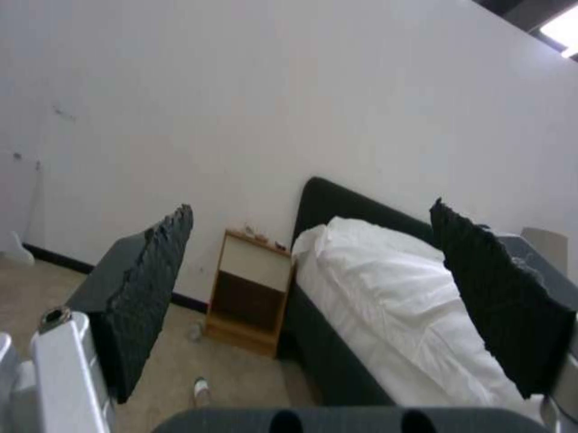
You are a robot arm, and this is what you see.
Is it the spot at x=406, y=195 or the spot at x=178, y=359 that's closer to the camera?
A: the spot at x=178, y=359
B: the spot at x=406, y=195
A: the spot at x=178, y=359
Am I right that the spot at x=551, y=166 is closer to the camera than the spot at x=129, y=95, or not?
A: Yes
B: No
B: No
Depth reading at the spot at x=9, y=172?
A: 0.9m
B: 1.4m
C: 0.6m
B: 1.4m
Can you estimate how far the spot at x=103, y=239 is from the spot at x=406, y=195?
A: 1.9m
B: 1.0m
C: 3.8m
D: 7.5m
A: 1.9m
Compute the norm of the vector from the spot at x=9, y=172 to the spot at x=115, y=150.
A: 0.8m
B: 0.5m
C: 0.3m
B: 0.5m
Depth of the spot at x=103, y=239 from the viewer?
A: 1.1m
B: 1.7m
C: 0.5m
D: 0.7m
B: 1.7m
